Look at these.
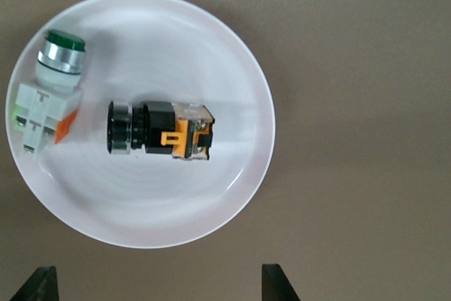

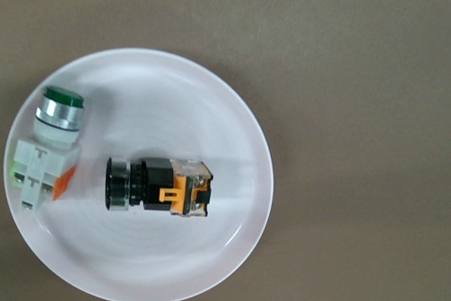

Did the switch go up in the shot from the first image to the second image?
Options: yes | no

no

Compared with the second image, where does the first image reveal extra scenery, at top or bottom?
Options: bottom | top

bottom

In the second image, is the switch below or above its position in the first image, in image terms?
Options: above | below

below

